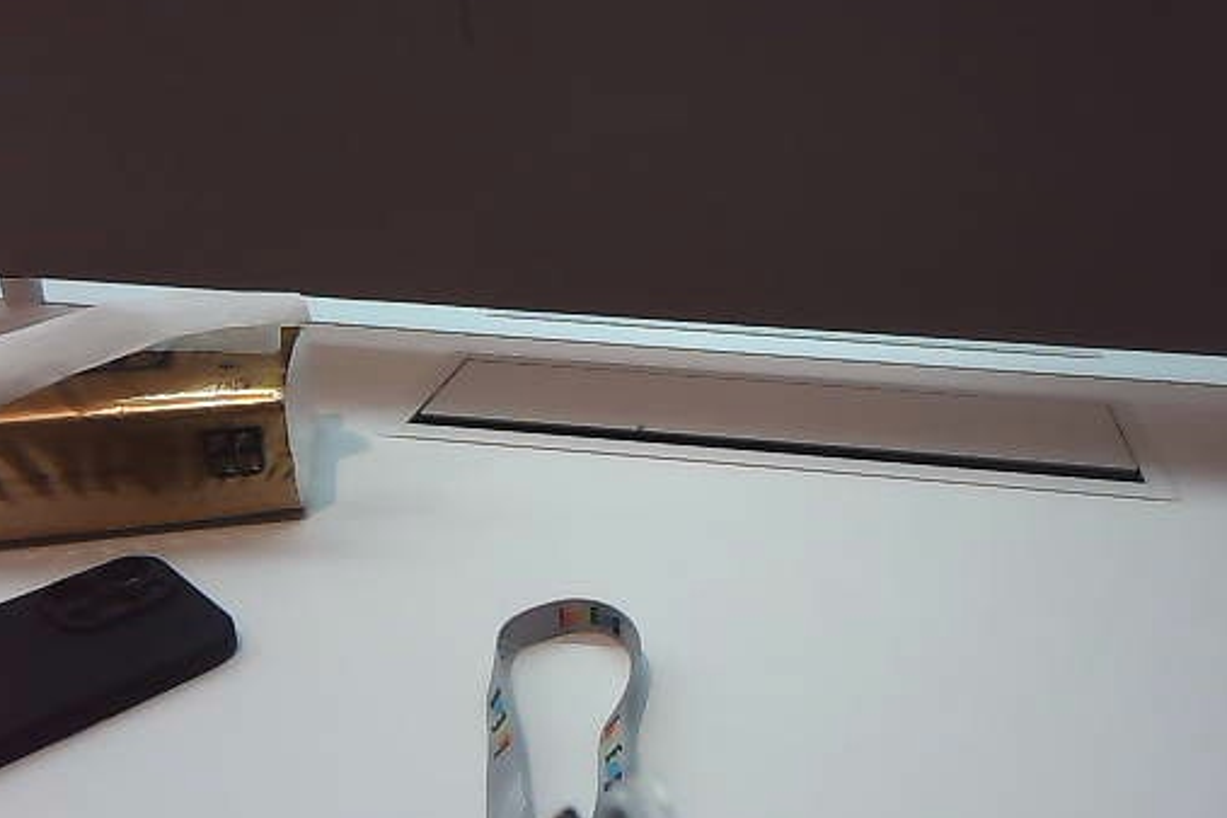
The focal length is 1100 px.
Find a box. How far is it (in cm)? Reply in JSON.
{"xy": [151, 439], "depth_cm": 44.5}
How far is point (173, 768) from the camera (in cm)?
34.3
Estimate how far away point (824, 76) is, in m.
0.60
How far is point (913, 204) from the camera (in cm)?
62.0
